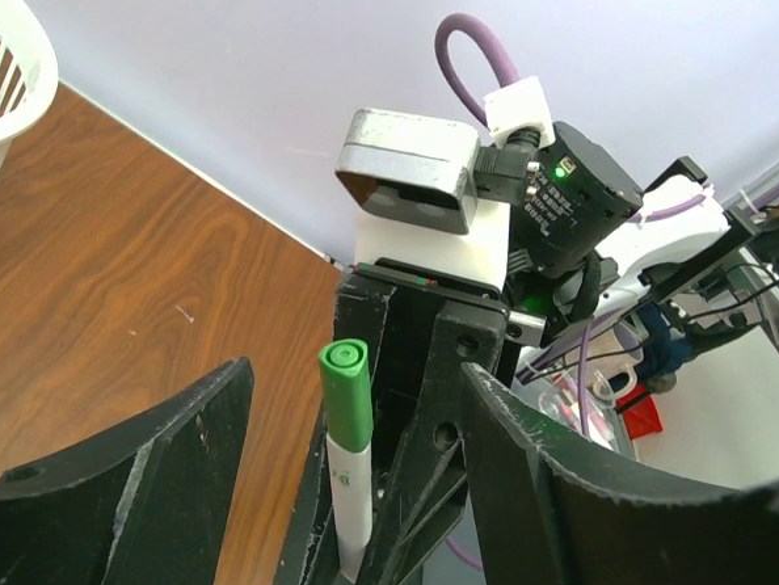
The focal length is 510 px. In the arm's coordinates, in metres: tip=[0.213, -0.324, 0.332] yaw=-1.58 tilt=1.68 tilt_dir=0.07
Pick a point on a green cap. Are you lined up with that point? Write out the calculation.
Green cap: at (344, 361)
Going straight down, the gripper lands: below the picture
Error right in the picture: about -0.012 m
Error up in the picture: about -0.013 m (measured in the arm's xy plane; from this camera angle, the point appears above the landing spot)
Picture right, in the arm's axes = (cos(yaw), sin(yaw)) = (cos(-1.58), sin(-1.58)) = (-0.009, -1.000)
Picture up, in the arm's axes = (-sin(yaw), cos(yaw)) = (1.000, -0.009)
Move = error right * picture right + error up * picture up = -0.012 * (-0.009, -1.000) + (-0.013) * (1.000, -0.009) = (-0.013, 0.012) m
New position = tip + move = (0.213, -0.324) + (-0.013, 0.012) = (0.200, -0.312) m
Distance to move = sqrt((-0.013)^2 + 0.012^2) = 0.018 m
Lined up (within 0.02 m)? 0.018 < 0.02, so yes
